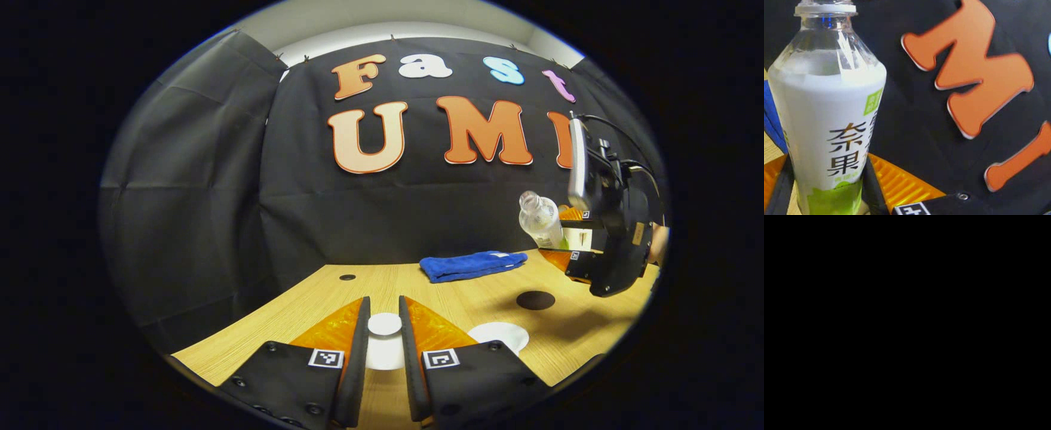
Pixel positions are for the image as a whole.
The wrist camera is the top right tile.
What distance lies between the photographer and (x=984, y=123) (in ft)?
1.74

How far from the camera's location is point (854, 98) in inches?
3.02

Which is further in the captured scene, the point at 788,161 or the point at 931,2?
the point at 931,2

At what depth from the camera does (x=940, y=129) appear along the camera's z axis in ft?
1.72

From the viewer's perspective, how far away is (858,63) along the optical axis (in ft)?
0.26

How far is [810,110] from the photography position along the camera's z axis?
0.07 metres

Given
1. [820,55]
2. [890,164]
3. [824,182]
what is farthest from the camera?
[890,164]

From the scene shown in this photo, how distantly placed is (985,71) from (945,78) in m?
0.12

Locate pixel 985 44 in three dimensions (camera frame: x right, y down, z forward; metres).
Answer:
(0.238, -0.179, 0.515)

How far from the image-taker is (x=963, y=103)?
517mm

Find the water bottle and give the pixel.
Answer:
(828, 109)

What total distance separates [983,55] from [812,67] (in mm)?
534

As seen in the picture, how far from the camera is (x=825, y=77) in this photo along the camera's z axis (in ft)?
0.23

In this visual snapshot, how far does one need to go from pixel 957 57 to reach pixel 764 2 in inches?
24.09

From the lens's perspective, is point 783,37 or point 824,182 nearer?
point 824,182

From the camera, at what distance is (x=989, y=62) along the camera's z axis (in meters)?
0.52

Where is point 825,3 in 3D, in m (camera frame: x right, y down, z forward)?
(-0.031, -0.050, 0.067)

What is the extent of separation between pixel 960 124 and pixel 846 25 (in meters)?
0.49
